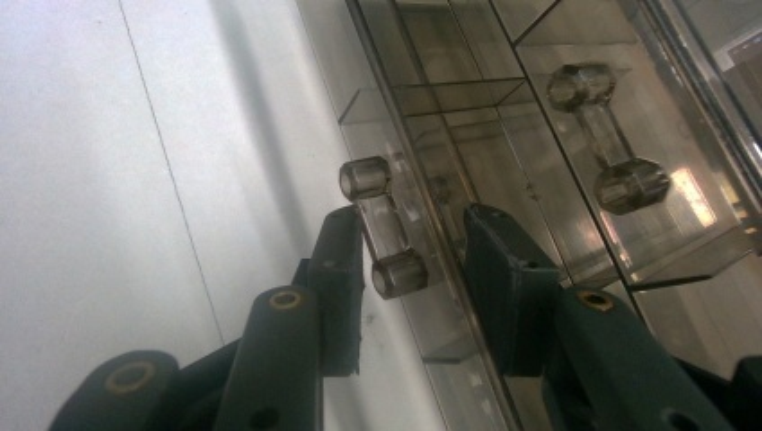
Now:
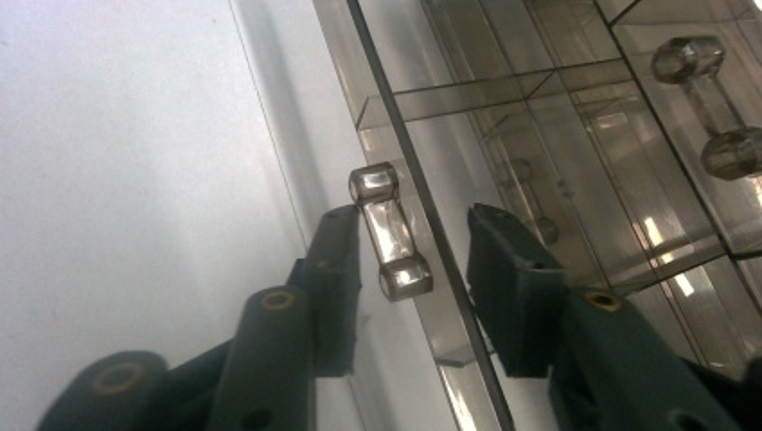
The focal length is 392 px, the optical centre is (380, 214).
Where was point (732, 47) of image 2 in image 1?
[621, 74]
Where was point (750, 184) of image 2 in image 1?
[639, 217]
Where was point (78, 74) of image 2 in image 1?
out of view
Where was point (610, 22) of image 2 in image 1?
[513, 42]
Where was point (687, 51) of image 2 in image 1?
[580, 77]
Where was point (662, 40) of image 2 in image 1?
[559, 63]
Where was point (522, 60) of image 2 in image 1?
[434, 74]
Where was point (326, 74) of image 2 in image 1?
[229, 83]
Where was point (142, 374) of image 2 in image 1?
on the gripper
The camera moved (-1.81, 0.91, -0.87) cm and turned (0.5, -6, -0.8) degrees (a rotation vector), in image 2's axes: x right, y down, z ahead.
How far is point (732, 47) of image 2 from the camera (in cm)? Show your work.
Match in image 1: (621, 74)
Lens distortion: small
Corrected for the turn = (621, 74) rotated by (-0.5, 6, 0.8) degrees = (683, 71)
Parallax in x = 683 − 732 = -49 px
Pixels from centre = 683 − 380 = 303 px
Depth = (focal length × move right − pixels from centre × move ahead) / parallax = (392 × (-1.81) − 303 × (-0.87)) / (-49) = (-709.52 − (-263.61)) / (-49) = -445.91 / (-49) = 9.1 cm
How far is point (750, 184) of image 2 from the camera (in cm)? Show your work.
Match in image 1: (639, 217)
Lens distortion: small
Corrected for the turn = (639, 217) rotated by (-0.5, 6, 0.8) degrees = (703, 225)
Parallax in x = 703 − 750 = -47 px
Pixels from centre = 703 − 380 = 323 px
Depth = (focal length × move right − pixels from centre × move ahead) / parallax = (392 × (-1.81) − 323 × (-0.87)) / (-47) = (-709.52 − (-281.01)) / (-47) = -428.51 / (-47) = 9.1 cm
